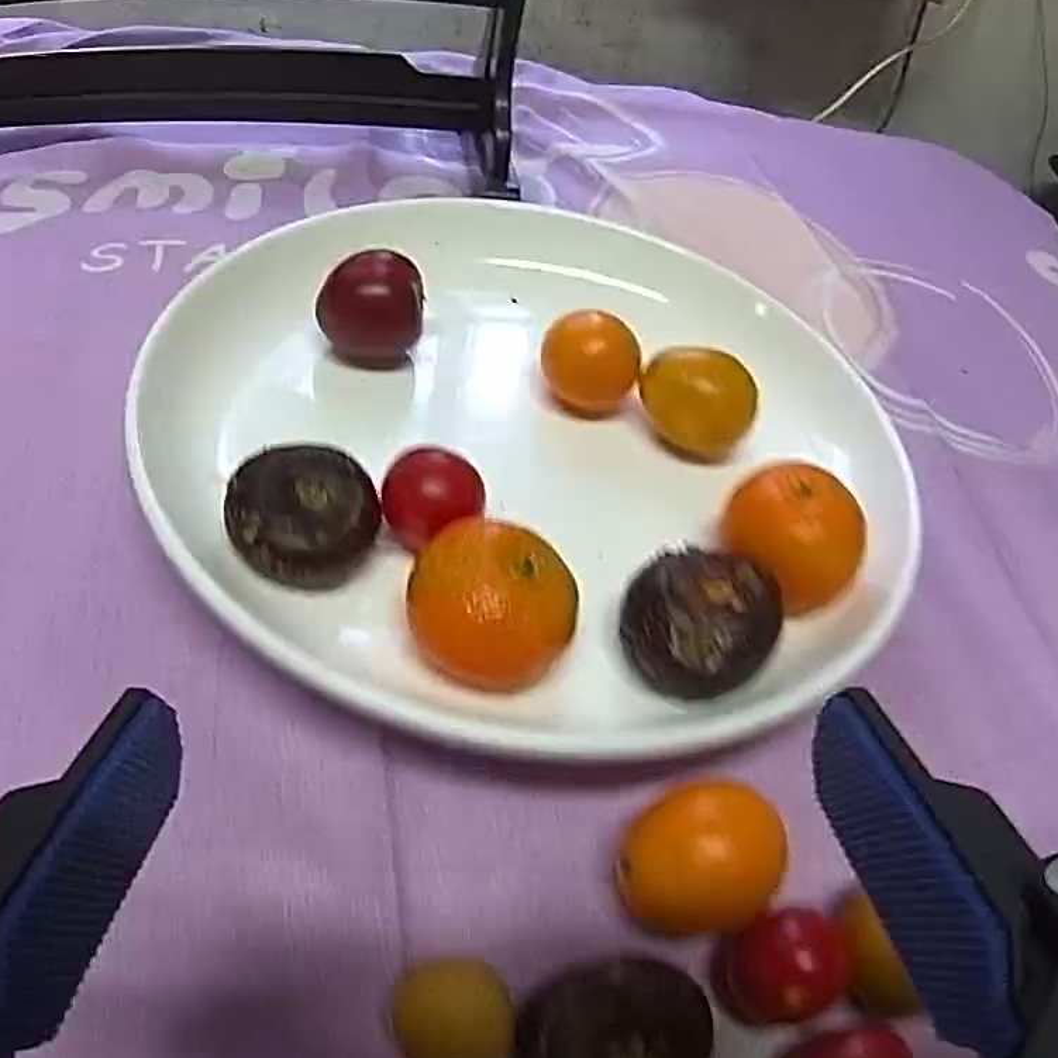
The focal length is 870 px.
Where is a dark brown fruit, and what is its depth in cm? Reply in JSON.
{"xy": [700, 624], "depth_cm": 21.4}
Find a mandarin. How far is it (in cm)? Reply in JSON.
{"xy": [493, 603], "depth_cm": 20.6}
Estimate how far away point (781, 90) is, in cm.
106.0
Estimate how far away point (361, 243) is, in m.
0.339
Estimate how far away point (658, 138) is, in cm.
49.8
